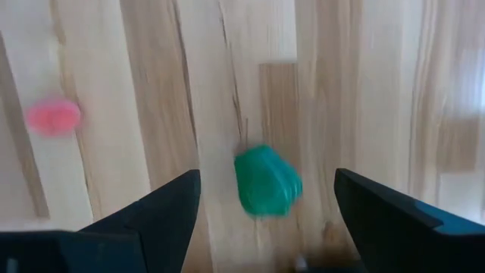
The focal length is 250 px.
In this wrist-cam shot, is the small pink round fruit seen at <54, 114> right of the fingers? No.
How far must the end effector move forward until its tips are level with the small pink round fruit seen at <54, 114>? Around 7.5 centimeters.
